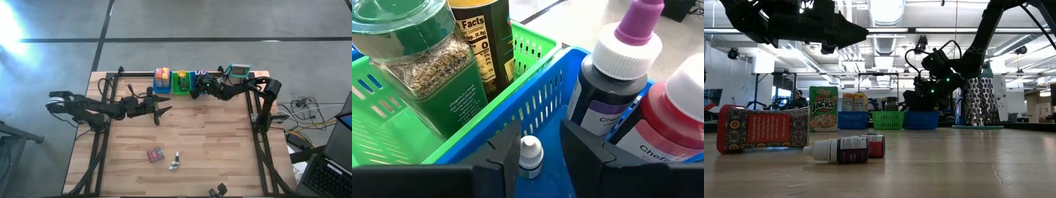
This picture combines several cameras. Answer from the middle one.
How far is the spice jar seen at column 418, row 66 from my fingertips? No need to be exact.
7 cm
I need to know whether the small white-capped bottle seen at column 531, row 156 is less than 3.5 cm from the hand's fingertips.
yes
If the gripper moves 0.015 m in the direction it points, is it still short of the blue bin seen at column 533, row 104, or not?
yes
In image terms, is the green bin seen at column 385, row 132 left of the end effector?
yes
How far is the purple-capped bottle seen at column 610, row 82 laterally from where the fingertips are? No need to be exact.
right: 3 cm
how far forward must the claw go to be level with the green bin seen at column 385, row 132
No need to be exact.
3 cm
